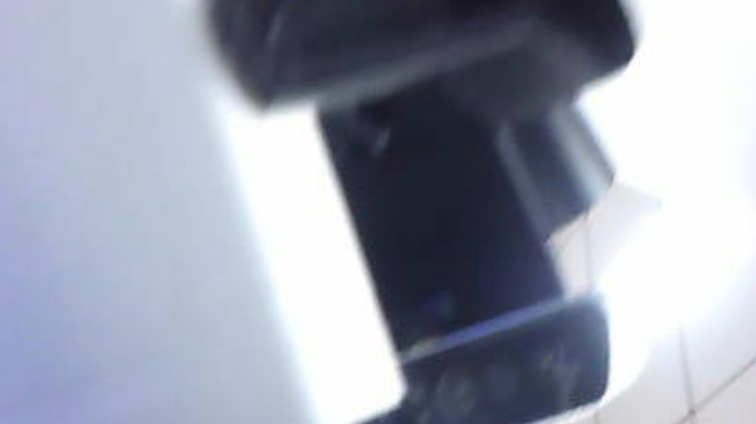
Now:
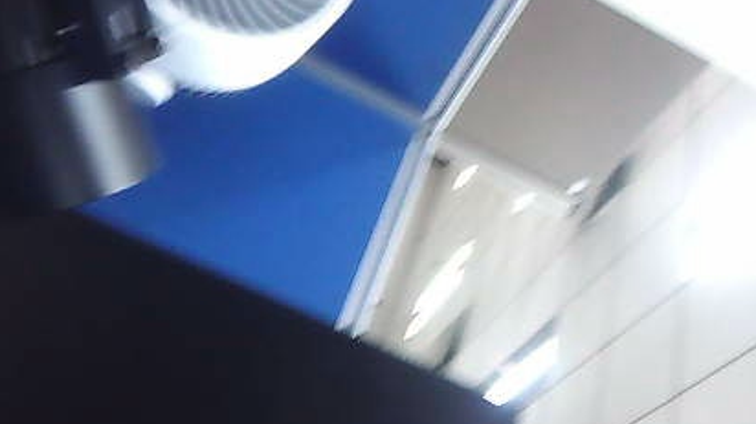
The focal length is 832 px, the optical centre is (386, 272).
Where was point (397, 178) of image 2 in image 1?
hidden
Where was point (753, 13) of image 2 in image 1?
[620, 123]
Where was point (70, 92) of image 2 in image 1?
moved
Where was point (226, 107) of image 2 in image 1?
hidden
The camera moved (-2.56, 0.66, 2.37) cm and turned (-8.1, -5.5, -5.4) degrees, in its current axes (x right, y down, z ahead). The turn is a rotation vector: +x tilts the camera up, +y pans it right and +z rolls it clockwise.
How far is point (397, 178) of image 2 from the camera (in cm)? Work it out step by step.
Match in image 1: hidden, so can't triangulate
Depth by eye ~ 81.6 cm
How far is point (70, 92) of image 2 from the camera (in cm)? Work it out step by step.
Match in image 1: it moved, so can't triangulate
Depth by eye ~ 23.2 cm
